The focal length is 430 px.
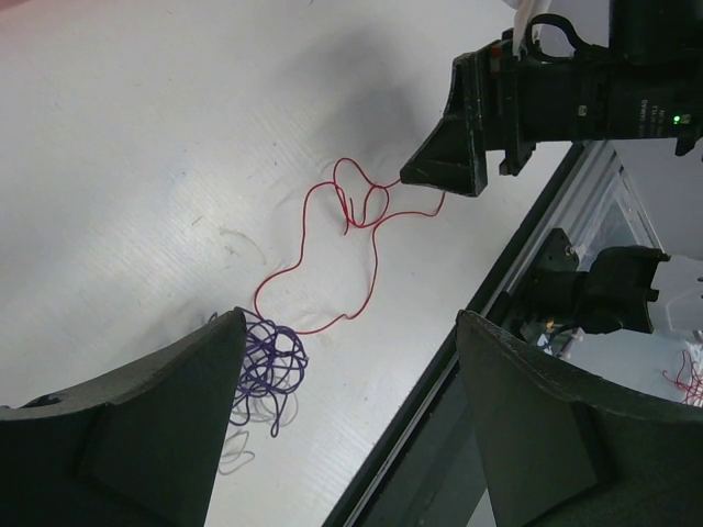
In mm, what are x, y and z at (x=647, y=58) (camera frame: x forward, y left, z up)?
(250, -172, 124)

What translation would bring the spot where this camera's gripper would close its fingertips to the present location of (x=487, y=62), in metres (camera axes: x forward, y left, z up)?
(0.142, -0.092, 0.159)

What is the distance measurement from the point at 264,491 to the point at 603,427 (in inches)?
14.12

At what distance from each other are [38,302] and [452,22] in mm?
492

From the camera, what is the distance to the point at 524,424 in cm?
9.2

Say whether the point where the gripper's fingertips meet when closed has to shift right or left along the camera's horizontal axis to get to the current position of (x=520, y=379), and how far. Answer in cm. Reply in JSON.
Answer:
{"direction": "right", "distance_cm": 3.8}

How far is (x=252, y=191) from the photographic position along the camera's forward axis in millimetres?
360

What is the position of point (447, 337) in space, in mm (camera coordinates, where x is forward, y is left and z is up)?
(480, -104, -75)

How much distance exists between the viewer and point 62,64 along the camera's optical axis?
28.9 cm

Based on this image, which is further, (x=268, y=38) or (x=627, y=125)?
(x=268, y=38)

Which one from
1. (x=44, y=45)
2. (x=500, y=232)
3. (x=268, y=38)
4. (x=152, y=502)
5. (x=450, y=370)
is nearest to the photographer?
(x=152, y=502)

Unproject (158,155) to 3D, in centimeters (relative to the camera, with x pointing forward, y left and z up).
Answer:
(32.1, 14.7, 8.6)

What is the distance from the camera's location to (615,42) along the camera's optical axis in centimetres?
25.6

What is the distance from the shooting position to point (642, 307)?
16.52 inches

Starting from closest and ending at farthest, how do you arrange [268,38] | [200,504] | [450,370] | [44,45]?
[200,504], [44,45], [268,38], [450,370]

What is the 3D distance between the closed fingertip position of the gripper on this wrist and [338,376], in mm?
266

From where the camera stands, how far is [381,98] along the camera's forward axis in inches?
17.15

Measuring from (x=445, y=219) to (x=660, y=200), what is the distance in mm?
459

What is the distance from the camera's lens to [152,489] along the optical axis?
8.3cm

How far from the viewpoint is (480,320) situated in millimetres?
132

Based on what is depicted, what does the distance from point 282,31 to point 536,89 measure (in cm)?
22.2

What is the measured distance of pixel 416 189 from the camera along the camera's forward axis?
458 mm

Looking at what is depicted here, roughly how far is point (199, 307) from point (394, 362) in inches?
7.98

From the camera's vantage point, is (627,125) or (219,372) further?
(627,125)

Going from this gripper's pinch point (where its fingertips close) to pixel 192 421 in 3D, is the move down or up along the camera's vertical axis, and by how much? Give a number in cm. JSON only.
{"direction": "down", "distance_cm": 1.9}

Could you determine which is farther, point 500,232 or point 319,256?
point 500,232

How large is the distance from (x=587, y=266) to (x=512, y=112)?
1.360 ft
